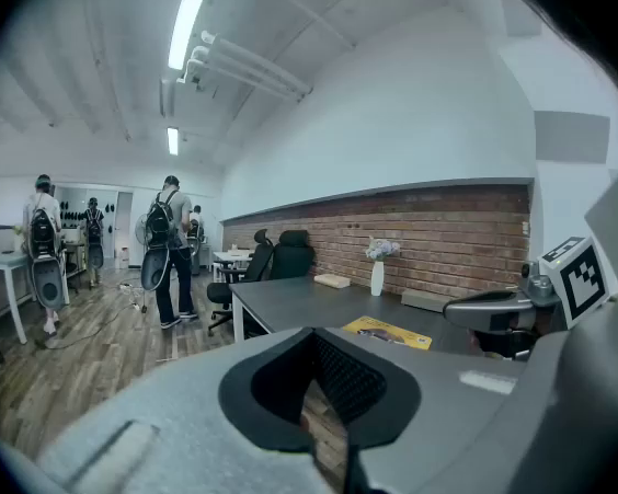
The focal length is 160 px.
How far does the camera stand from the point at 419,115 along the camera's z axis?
71.7cm

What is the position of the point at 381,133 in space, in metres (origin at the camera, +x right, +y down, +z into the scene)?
(0.482, -0.759, 0.918)

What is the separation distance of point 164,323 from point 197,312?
1.702 feet

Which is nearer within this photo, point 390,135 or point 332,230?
point 390,135

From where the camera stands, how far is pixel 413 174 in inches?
30.91

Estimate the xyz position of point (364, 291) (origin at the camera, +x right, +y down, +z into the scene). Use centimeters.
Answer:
(36.1, 29.3, 102.5)

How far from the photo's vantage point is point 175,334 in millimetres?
1395

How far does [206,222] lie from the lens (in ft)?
14.222

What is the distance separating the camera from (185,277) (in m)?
1.781

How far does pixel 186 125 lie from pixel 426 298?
4354 millimetres

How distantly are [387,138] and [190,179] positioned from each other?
194.92 inches

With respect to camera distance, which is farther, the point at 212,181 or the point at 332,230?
the point at 212,181

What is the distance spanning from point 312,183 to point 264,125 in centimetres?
200.1

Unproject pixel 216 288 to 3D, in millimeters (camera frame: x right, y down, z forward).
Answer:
(-1051, 472, 1705)

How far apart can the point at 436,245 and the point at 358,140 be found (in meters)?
0.890

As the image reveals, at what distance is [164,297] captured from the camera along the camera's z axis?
1.496 metres

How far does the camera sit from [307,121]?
1534 millimetres

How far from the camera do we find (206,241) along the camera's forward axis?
172.85 inches

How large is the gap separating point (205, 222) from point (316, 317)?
4.843 metres

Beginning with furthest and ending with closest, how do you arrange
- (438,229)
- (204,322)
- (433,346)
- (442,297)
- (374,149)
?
1. (204,322)
2. (374,149)
3. (438,229)
4. (442,297)
5. (433,346)

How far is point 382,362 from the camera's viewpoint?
0.063 meters

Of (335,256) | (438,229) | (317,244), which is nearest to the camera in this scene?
(438,229)

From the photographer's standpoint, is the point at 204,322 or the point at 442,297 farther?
the point at 204,322
